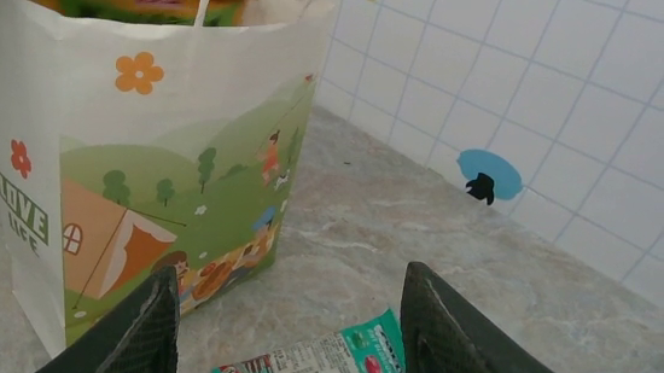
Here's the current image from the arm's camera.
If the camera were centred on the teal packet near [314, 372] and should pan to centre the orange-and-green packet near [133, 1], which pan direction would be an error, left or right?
Right.
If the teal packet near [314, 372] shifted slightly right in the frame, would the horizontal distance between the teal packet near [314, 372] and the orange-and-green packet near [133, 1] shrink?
No.
